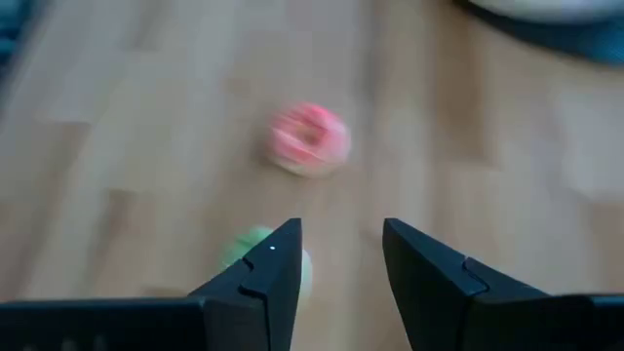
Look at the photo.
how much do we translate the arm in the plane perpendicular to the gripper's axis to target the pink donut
1.6 cm to the left; 0.4 cm up.
